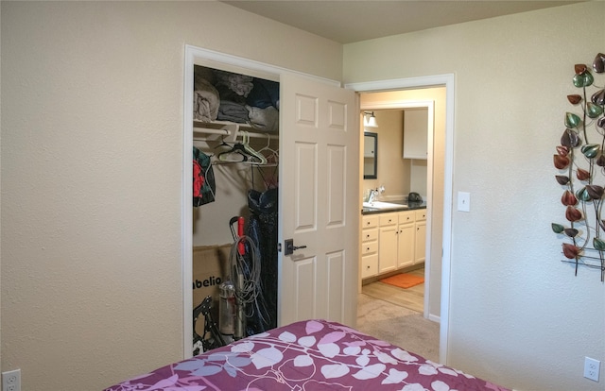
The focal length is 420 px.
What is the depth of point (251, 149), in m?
3.010
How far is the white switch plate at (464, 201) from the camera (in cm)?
283.2
